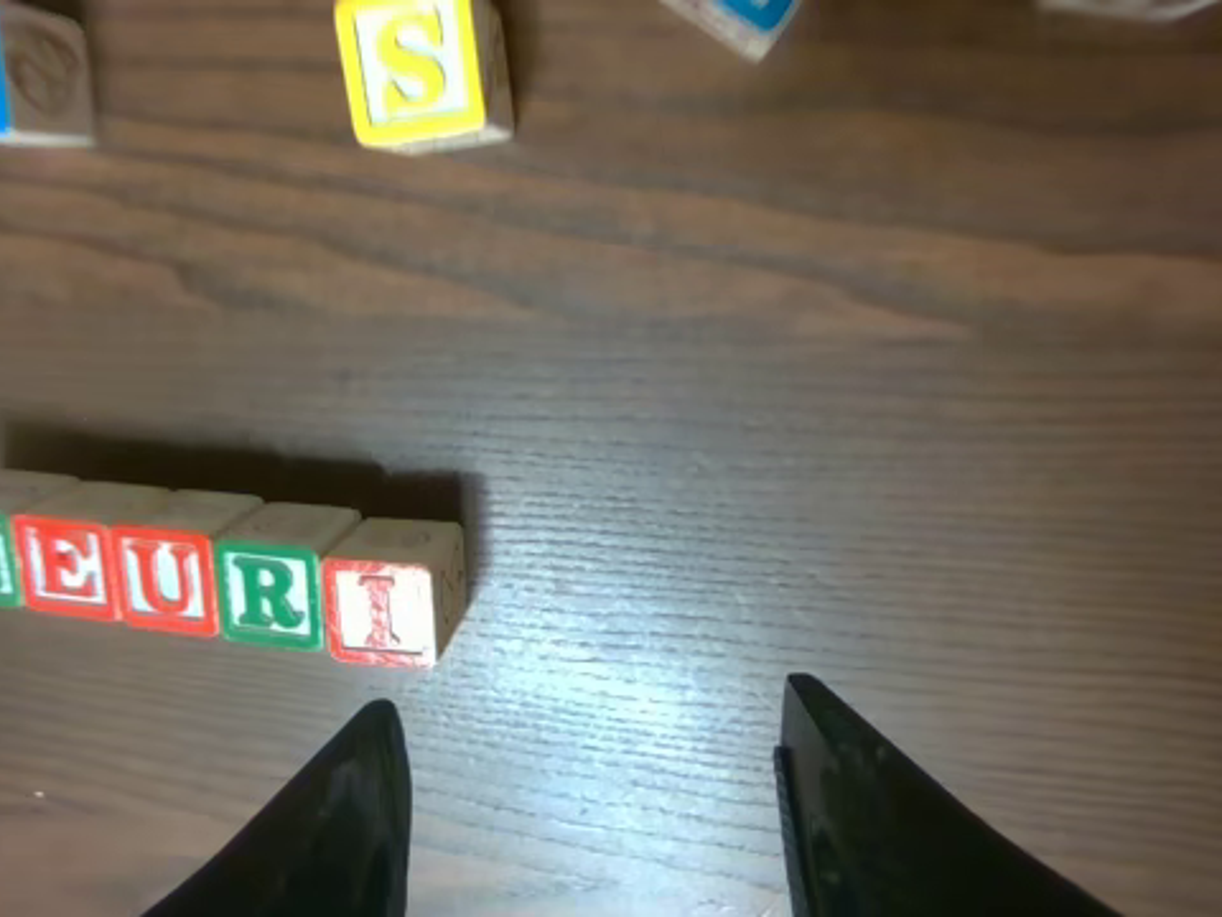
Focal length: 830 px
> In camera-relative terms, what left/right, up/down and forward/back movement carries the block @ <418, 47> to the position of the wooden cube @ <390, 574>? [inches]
0.5 inches to the left / 4.6 inches down / 1.5 inches forward.
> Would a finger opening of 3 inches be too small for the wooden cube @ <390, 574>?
Nope.
